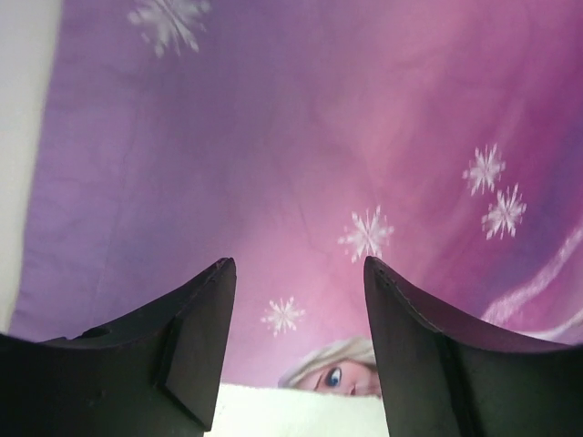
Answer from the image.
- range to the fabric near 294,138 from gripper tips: 106 mm
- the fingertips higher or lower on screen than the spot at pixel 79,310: higher
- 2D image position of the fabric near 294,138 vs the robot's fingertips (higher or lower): higher
